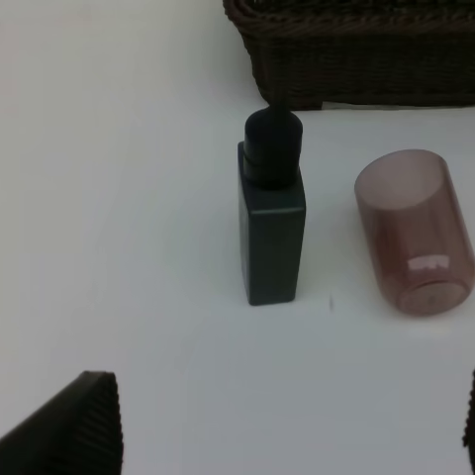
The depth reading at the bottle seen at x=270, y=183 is 32 cm.
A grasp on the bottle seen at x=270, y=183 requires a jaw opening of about 4 cm.
